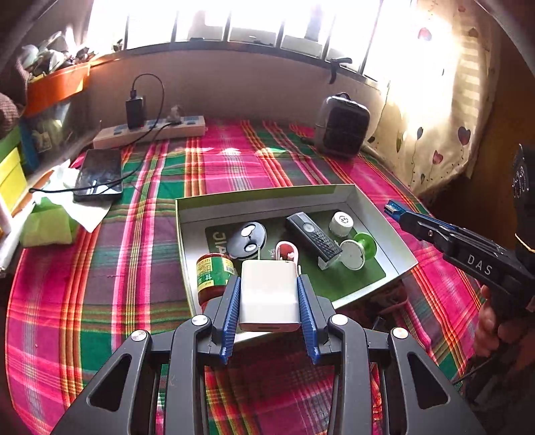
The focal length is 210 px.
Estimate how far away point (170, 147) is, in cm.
32.9
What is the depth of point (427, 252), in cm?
26.1
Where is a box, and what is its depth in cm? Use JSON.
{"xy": [207, 219], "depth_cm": 21.9}
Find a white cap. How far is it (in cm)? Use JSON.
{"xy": [340, 225], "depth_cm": 23.2}
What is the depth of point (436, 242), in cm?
12.0
